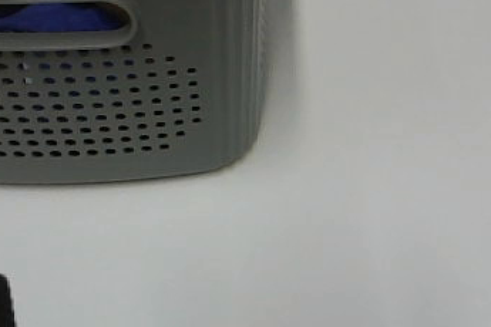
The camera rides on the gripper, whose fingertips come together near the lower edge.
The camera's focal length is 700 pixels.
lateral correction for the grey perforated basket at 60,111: Left
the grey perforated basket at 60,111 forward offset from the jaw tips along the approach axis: 26 centimetres
